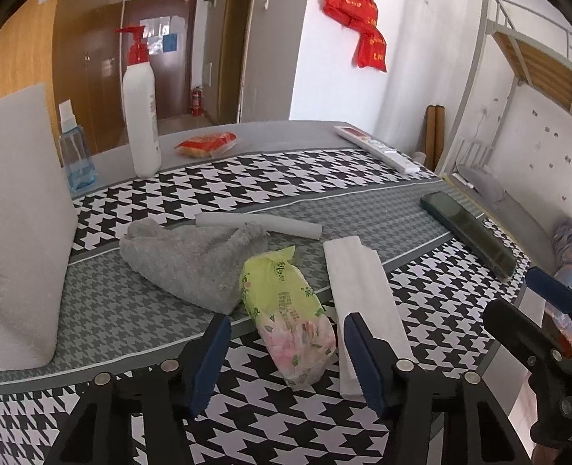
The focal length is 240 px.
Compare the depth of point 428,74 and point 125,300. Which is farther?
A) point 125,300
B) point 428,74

B

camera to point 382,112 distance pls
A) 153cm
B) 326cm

A

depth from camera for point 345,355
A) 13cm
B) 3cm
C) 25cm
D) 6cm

A

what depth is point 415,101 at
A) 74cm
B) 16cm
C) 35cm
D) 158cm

D

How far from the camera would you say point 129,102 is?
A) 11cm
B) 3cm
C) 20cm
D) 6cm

C

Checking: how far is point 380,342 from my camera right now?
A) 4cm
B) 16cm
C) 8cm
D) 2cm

C

